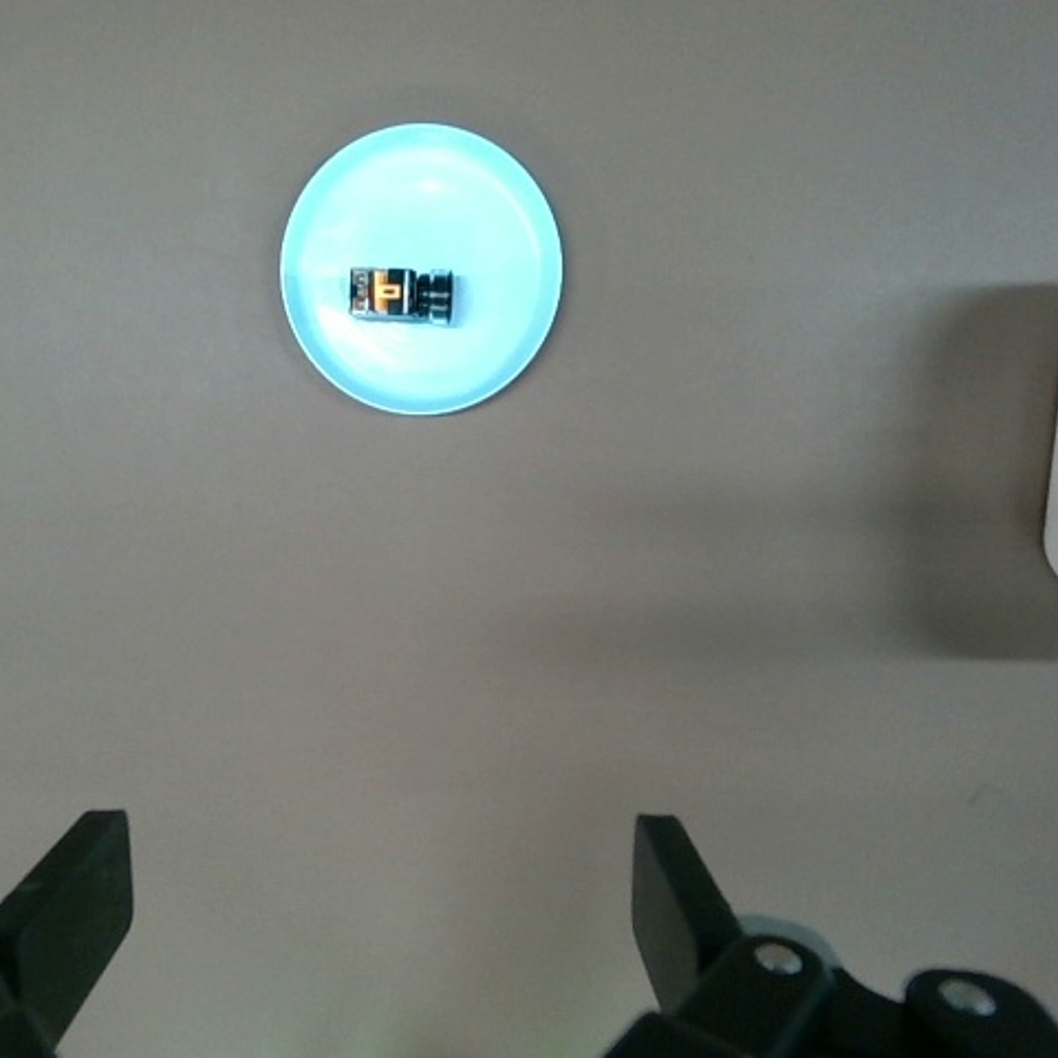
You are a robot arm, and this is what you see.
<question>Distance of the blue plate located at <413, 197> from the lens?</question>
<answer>56.5 centimetres.</answer>
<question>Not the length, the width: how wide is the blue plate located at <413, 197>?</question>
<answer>18.3 centimetres.</answer>
